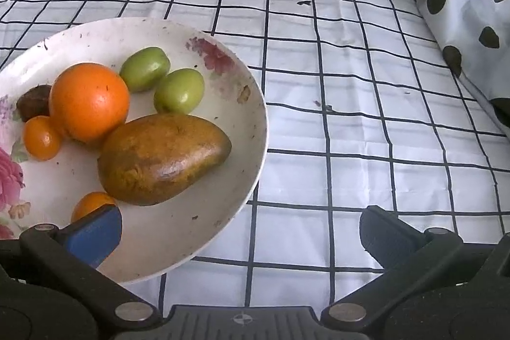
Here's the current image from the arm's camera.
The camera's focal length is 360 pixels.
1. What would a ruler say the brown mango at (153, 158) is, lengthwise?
73 millimetres
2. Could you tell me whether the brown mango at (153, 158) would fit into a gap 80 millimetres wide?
yes
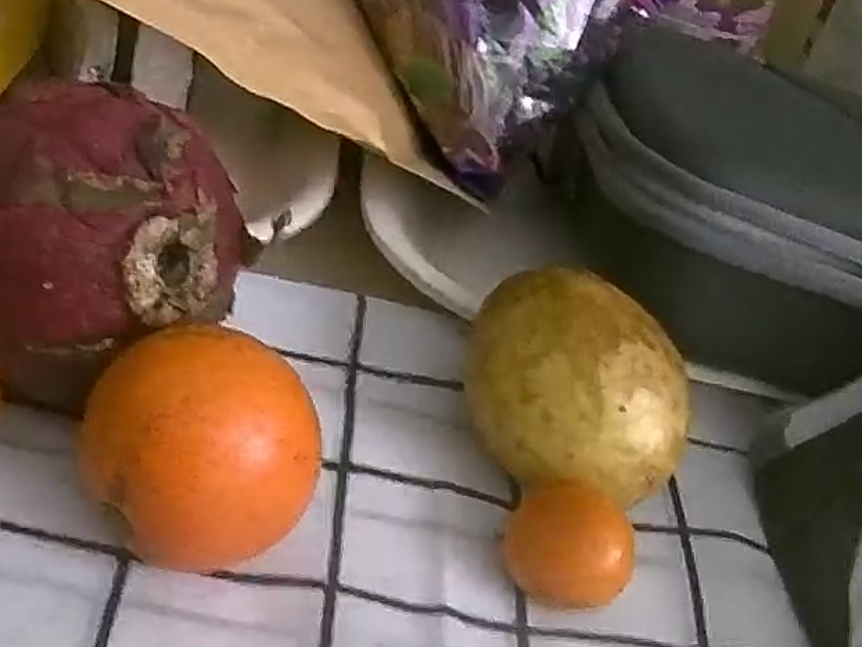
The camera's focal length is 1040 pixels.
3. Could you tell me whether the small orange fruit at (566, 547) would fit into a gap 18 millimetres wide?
no
